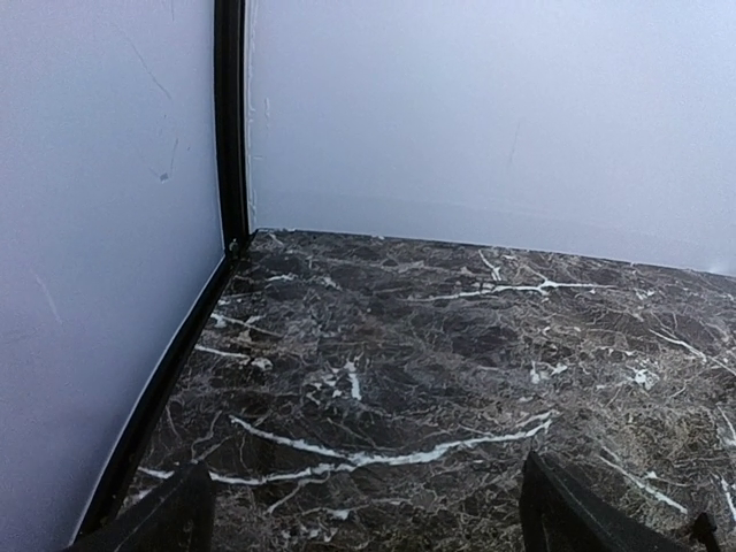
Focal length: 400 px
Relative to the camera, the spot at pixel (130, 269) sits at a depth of 28.3 cm.
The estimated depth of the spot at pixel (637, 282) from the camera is 44.5 cm.
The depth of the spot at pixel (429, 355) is 31.3 cm.
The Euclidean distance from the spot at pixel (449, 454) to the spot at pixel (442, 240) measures 34.6 cm.
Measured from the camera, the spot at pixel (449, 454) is 23.1 cm away.
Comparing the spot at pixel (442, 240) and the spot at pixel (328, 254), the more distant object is the spot at pixel (442, 240).
